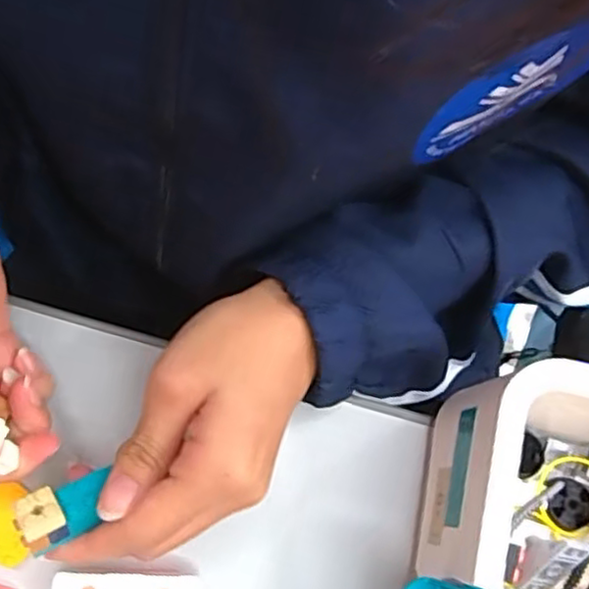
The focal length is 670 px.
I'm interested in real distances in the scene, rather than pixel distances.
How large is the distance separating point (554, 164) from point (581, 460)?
13.6 cm

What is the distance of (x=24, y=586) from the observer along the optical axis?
0.280m

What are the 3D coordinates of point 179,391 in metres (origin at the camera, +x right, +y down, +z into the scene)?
(-0.043, 0.036, 0.243)

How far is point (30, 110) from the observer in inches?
11.31

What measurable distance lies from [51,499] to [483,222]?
22.3 cm

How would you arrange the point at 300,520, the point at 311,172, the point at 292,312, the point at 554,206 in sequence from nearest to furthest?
the point at 311,172, the point at 292,312, the point at 300,520, the point at 554,206

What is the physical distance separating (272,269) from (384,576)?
0.149 meters

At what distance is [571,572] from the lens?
0.294 m

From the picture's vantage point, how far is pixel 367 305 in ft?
0.947

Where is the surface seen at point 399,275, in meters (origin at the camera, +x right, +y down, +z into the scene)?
(0.042, -0.007, 0.296)

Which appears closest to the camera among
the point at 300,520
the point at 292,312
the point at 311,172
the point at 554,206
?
the point at 311,172

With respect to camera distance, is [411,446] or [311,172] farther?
[411,446]

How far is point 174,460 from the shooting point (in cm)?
24.9

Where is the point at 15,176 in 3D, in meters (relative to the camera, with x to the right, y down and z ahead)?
(-0.145, -0.061, 0.333)

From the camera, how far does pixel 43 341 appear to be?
314mm

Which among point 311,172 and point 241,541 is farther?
point 241,541

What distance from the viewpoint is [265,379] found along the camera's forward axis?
259 millimetres

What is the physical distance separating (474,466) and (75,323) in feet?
0.624

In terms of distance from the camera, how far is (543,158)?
34.0cm

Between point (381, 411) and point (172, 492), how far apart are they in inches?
5.05

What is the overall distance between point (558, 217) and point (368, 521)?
167mm

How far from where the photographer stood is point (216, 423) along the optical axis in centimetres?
24.1
